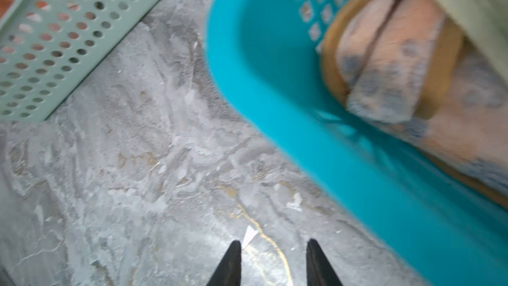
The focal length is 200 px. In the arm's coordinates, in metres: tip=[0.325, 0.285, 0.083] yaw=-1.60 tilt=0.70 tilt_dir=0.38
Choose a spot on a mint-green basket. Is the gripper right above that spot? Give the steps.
Mint-green basket: pixel (82, 2)
Where the gripper would land: (299, 218)
Gap right in the image ~ -0.195 m
Gap up in the image ~ 0.188 m
Image right, in the arm's axes = (cos(yaw), sin(yaw)) = (cos(-1.60), sin(-1.60)) = (-0.029, -1.000)
Image up, in the arm's axes = (-sin(yaw), cos(yaw)) = (1.000, -0.029)
Move = gap right * image right + gap up * image up = -0.195 * (-0.029, -1.000) + 0.188 * (1.000, -0.029) = (0.194, 0.190) m
Goal = tip + move = (0.325, 0.285) + (0.194, 0.190) = (0.519, 0.475) m
Length of the move = sqrt(0.194**2 + 0.190**2) = 0.272 m
Lined up (within 0.02 m)? 0.272 >= 0.02, so no
